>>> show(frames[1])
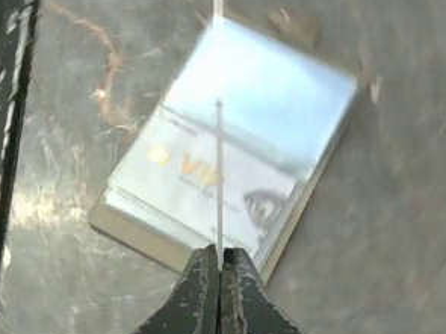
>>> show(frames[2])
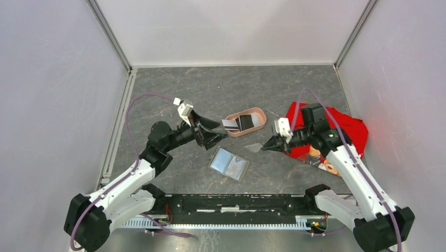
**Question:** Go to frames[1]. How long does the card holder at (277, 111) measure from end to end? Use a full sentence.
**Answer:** In real life, the card holder at (277, 111) is about 14.4 cm long.

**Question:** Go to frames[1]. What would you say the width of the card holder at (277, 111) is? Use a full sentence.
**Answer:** The width across the card holder at (277, 111) works out to 10.2 cm.

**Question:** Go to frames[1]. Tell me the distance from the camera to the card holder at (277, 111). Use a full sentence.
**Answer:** The card holder at (277, 111) appears at a camera distance of 37.6 cm.

